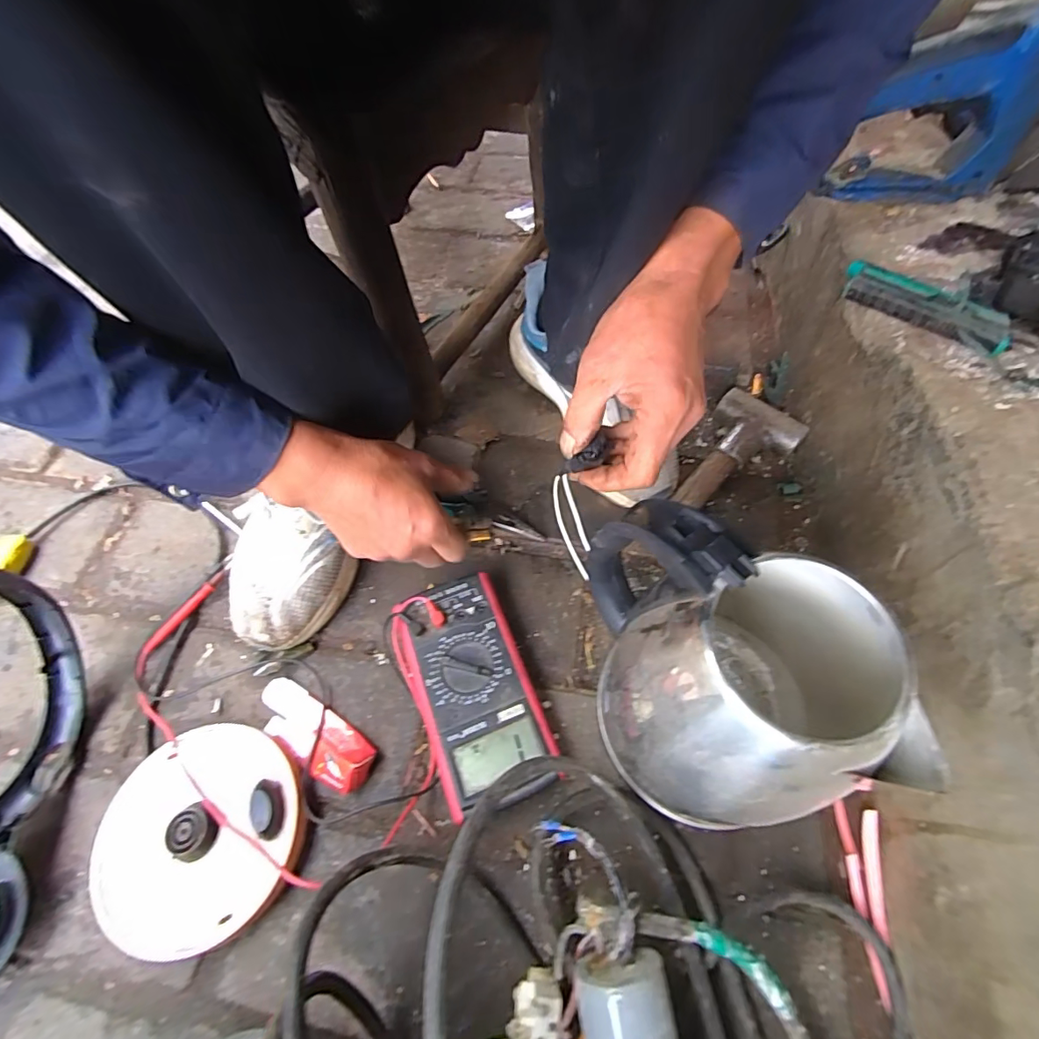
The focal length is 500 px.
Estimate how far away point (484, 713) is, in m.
0.386
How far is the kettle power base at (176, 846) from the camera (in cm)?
36.2
